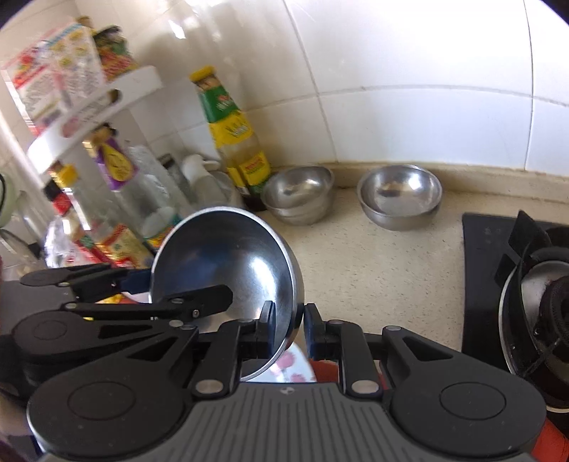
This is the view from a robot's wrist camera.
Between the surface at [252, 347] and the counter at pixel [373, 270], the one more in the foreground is the surface at [252, 347].
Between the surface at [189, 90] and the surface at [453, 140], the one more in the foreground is the surface at [453, 140].
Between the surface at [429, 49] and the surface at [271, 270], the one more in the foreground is the surface at [271, 270].
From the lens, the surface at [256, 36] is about 11.8 inches away.
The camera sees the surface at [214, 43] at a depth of 12.8 inches.
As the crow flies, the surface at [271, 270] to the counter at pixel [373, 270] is 7.5 inches.
